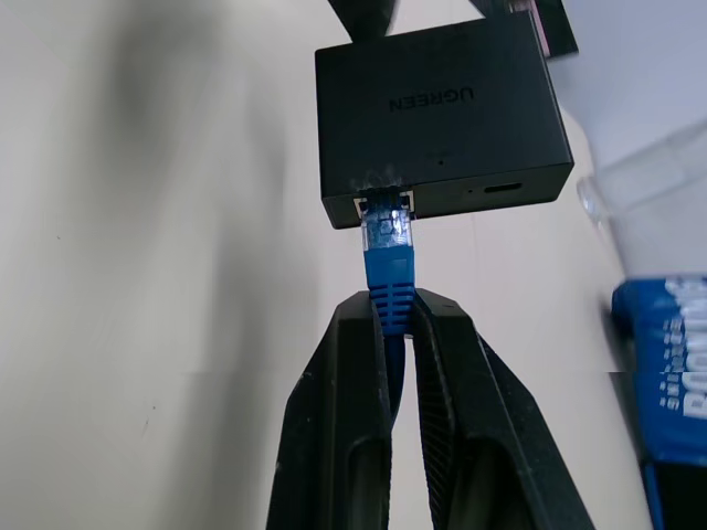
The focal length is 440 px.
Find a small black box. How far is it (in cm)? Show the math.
Pixel: (443, 115)
Edge pixels: (320, 139), (556, 104)
Size in the image = √((556 - 320)² + (139 - 104)²) = 239 px
Actual size ≈ 5.4 cm
Depth = focal length × actual size / size in the image = 440 × 5.4 / 239 = 9.9 cm
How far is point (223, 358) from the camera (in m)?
0.15
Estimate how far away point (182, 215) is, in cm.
15.9
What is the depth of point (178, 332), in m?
0.14
